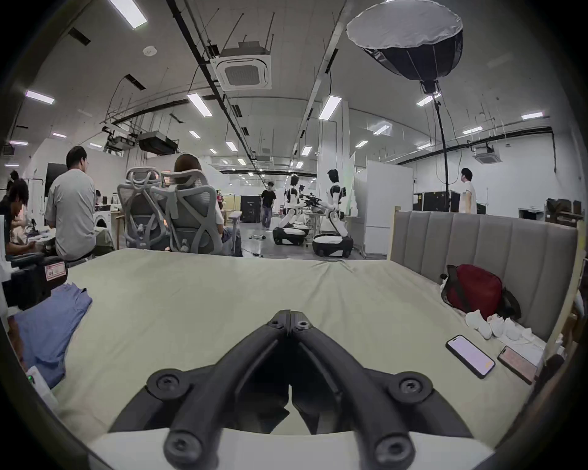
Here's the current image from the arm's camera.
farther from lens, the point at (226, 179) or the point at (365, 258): The point at (226, 179)
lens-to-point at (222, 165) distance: 7.13 m
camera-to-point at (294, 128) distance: 6.26 m
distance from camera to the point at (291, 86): 4.14 m
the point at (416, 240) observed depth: 0.83 m
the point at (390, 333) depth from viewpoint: 0.37 m
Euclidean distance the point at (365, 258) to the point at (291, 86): 5.33 m
